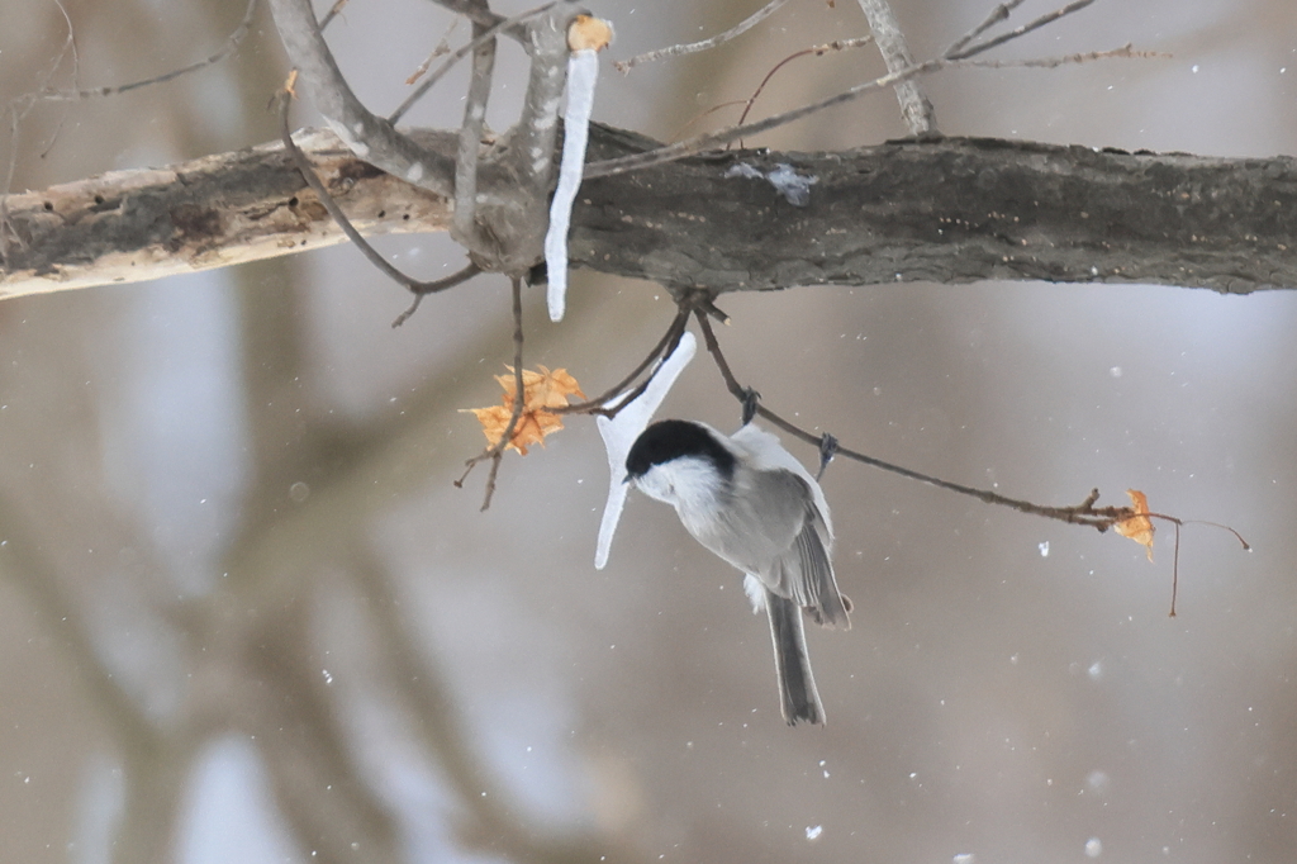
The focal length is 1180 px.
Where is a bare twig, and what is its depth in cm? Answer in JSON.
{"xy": [986, 497], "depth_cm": 42.7}
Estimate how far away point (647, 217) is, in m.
0.436
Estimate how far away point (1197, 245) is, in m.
0.445
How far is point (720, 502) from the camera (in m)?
0.499
